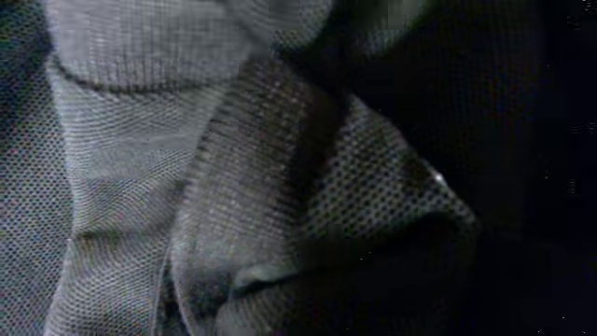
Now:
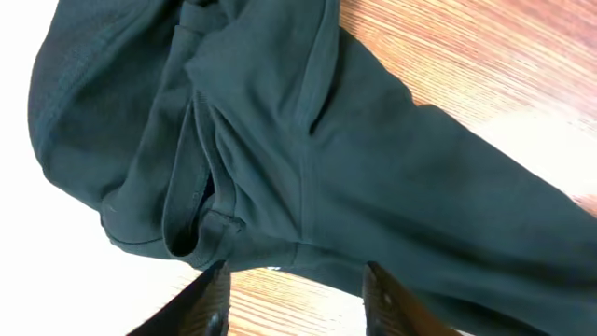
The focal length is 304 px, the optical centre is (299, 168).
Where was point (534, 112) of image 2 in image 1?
out of view
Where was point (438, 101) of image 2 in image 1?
out of view
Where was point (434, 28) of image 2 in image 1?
out of view
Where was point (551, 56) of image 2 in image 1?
out of view
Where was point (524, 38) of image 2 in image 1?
out of view
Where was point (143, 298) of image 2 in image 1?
out of view
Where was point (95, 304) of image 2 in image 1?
out of view
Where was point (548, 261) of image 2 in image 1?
out of view
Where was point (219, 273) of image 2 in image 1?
on the gripper
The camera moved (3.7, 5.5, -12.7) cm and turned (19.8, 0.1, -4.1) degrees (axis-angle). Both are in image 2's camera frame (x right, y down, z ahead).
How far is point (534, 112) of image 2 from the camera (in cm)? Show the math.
Match in image 1: out of view, so can't triangulate
Depth by eye ≈ 22.6 cm
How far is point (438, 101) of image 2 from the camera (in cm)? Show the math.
Match in image 1: out of view, so can't triangulate
Depth by eye ≈ 21.8 cm
